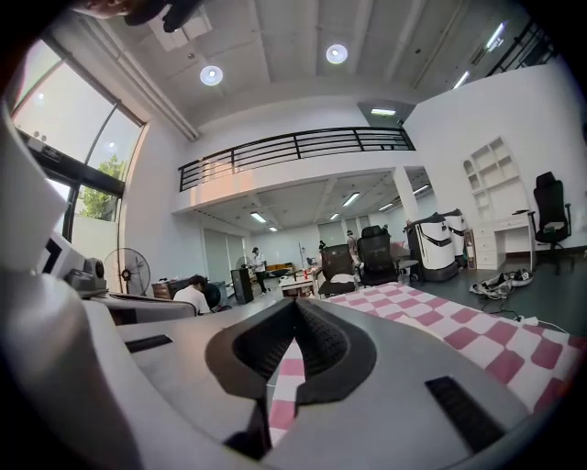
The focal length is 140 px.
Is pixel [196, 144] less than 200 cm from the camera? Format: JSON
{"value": false}

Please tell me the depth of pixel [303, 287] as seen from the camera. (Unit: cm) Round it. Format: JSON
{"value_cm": 263}

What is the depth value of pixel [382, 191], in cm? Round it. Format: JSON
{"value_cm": 423}

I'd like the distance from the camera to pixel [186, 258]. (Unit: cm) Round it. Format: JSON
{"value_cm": 294}

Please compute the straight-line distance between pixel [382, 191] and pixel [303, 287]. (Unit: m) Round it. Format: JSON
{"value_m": 4.10}

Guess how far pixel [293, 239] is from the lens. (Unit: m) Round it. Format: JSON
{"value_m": 5.96}

